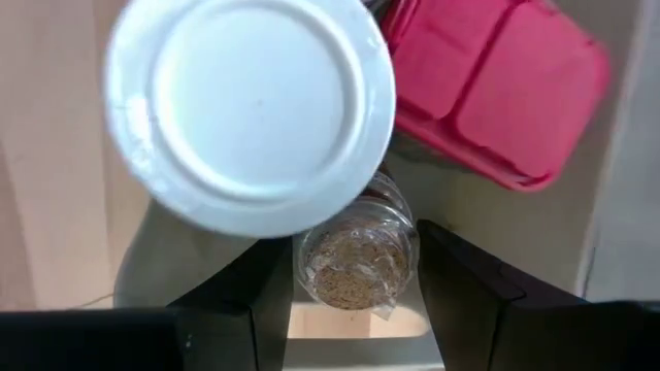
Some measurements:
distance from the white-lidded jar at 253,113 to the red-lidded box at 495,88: 6.7 cm
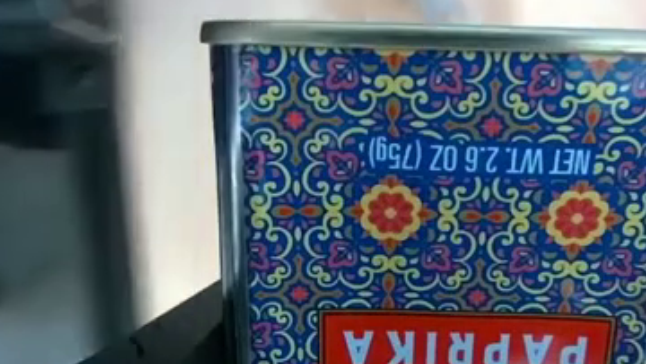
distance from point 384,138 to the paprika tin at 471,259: 1.7 cm
